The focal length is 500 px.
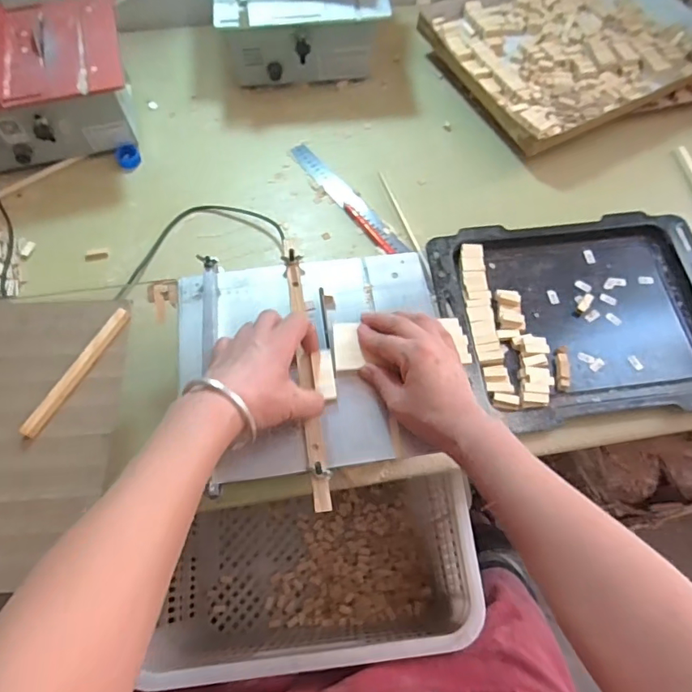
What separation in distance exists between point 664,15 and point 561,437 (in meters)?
0.746

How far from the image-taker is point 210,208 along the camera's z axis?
2.330 ft

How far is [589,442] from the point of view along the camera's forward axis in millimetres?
567

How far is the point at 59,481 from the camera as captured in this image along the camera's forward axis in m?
0.456

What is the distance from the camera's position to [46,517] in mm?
440

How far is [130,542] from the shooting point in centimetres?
28.9

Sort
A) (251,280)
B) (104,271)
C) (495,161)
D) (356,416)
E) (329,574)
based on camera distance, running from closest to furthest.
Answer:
(356,416), (251,280), (104,271), (495,161), (329,574)

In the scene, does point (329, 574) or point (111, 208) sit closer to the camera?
point (111, 208)

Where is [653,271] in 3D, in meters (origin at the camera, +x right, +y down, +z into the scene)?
(0.409, -0.099, 0.667)

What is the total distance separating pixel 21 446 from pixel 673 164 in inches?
36.30

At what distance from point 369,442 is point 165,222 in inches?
17.29

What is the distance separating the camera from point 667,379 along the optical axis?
61.1 centimetres

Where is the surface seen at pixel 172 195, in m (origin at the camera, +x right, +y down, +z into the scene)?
(-0.247, -0.214, 0.720)

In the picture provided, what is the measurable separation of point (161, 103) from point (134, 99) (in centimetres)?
4.2

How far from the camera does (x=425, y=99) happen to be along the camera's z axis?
31.56 inches

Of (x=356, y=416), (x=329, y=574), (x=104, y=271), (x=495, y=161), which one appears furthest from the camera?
(x=329, y=574)

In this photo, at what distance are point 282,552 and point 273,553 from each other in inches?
0.65

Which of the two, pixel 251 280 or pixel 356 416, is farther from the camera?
pixel 251 280

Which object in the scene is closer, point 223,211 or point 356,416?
point 356,416

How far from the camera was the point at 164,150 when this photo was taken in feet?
2.497

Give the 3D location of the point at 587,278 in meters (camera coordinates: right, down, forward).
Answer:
(0.319, -0.090, 0.665)

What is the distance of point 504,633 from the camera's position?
0.584 meters

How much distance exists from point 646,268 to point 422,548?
1.825 feet
